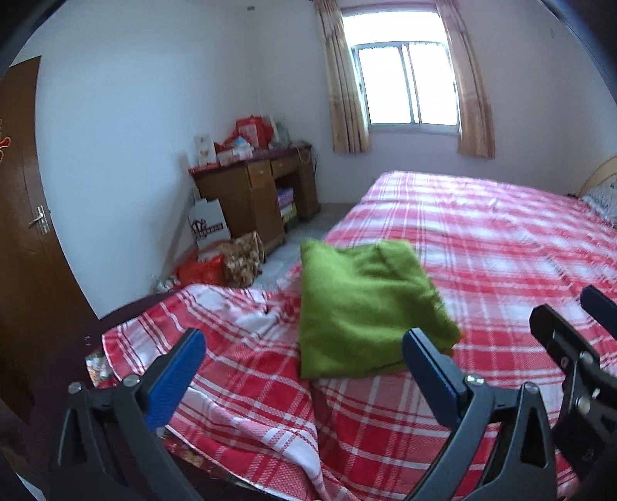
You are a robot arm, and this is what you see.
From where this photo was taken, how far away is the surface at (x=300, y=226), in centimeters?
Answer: ~229.2 cm
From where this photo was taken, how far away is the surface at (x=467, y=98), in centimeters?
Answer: ~130.7 cm
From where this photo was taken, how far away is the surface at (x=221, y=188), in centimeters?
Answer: ~166.3 cm
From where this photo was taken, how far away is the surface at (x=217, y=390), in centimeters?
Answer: ~24.9 cm
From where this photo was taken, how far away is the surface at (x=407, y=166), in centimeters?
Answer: ~199.7 cm
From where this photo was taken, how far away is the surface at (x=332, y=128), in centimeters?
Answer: ~203.7 cm
